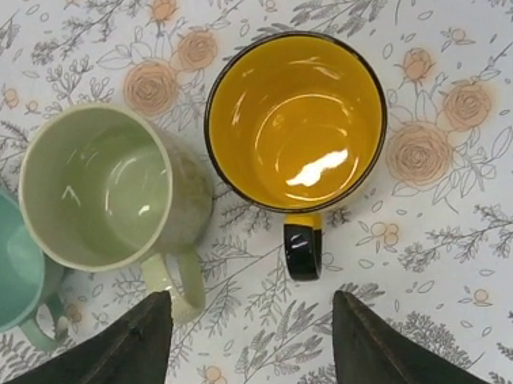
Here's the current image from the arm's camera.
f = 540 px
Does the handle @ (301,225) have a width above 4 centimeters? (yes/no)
no
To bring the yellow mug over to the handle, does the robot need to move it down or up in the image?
down
